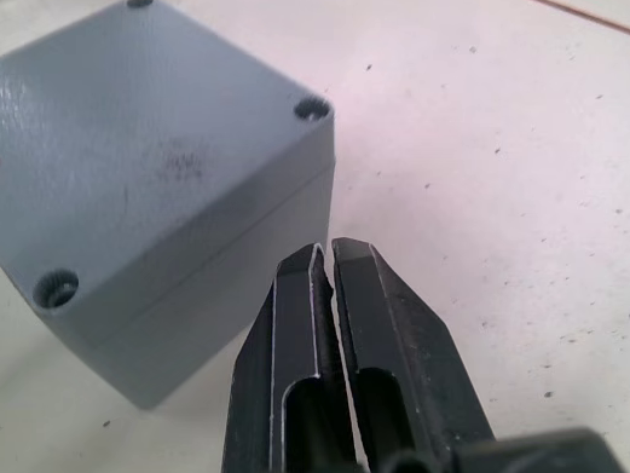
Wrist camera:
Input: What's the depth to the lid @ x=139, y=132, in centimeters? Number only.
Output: 10.0
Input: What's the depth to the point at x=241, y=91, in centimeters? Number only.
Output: 10.8
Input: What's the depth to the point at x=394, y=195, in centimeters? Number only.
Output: 16.4
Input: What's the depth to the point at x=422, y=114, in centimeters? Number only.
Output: 18.7
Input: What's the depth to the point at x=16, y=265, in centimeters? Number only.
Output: 8.0
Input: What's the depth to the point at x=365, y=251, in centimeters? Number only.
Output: 8.6
